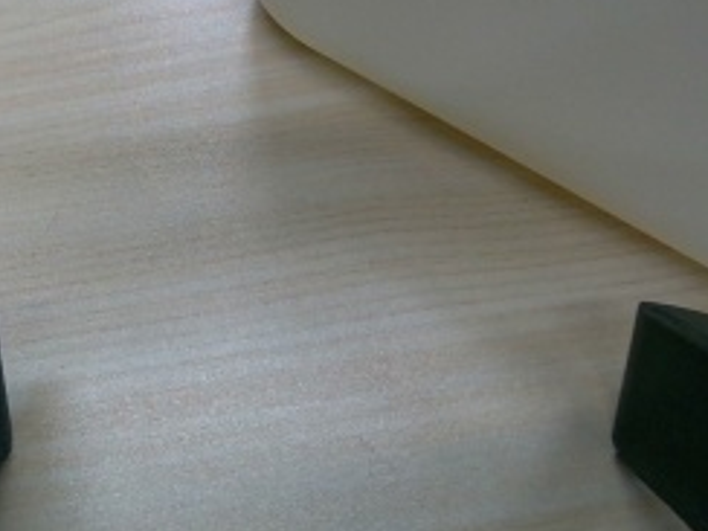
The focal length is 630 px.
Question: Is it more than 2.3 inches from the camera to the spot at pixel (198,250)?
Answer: Yep.

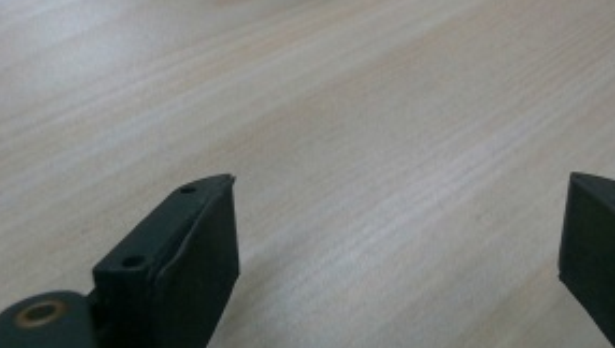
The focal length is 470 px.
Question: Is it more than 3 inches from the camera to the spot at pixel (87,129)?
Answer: Yep.

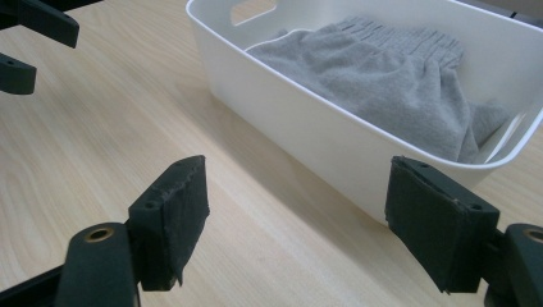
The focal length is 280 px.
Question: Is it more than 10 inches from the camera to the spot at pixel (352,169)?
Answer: Nope.

